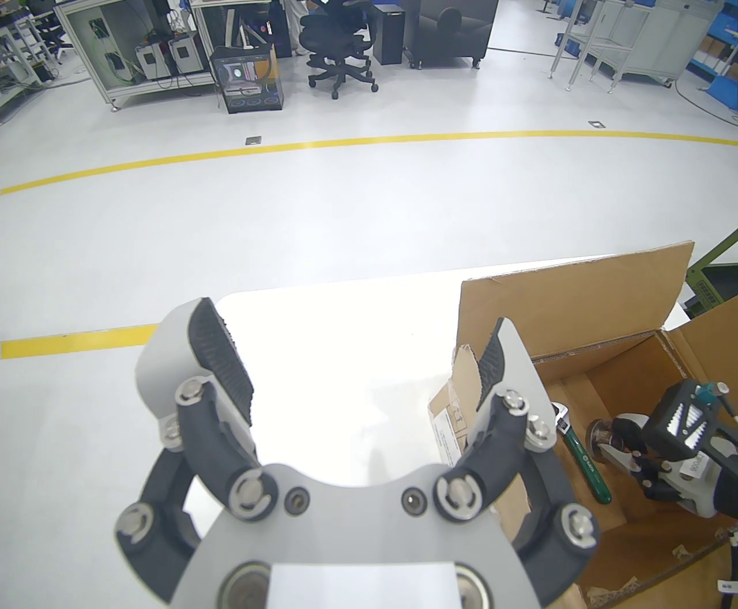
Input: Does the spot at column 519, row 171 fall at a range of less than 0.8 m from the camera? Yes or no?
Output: no
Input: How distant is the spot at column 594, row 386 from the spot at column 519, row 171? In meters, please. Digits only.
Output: 1.90
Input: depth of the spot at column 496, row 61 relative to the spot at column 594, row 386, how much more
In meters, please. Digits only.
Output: 2.56
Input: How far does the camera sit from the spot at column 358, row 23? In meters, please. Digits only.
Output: 2.37
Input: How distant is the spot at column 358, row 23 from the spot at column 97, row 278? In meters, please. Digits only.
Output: 3.00
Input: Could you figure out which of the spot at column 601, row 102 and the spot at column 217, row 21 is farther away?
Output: spot at column 601, row 102
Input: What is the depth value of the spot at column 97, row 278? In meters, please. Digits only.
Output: 1.37
